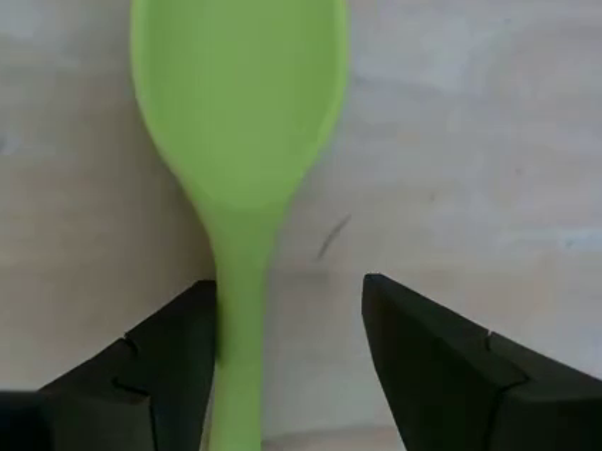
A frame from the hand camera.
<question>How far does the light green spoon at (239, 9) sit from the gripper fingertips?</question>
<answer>62 millimeters.</answer>
